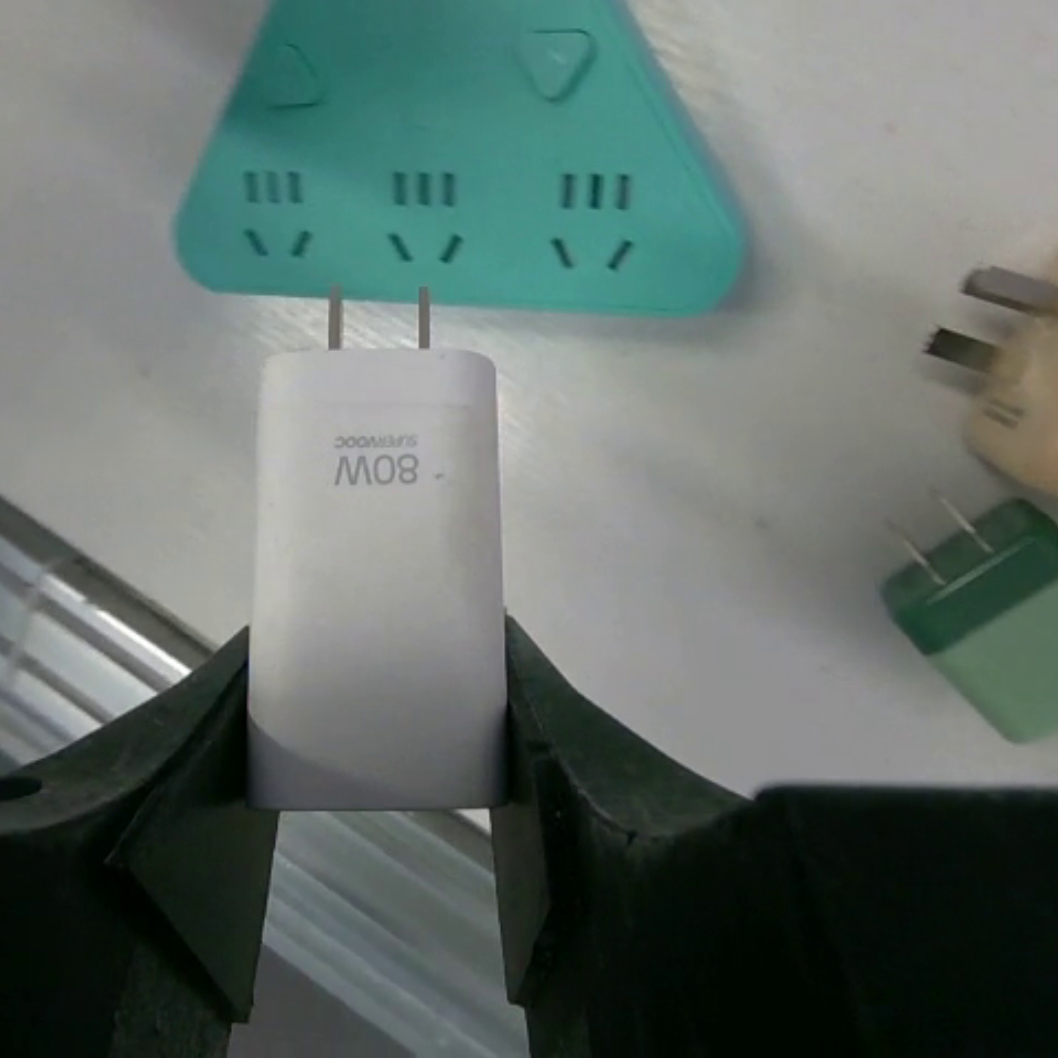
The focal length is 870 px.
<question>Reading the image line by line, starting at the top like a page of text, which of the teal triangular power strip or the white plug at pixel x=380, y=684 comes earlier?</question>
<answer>the teal triangular power strip</answer>
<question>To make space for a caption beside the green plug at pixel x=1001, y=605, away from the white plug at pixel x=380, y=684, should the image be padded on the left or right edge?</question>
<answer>right</answer>
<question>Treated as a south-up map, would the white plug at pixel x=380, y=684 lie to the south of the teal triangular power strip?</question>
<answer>no</answer>
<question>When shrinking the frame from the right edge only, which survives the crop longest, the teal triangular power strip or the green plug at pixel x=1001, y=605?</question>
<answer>the teal triangular power strip</answer>
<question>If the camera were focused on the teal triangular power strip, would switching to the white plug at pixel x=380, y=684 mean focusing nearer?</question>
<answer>yes</answer>
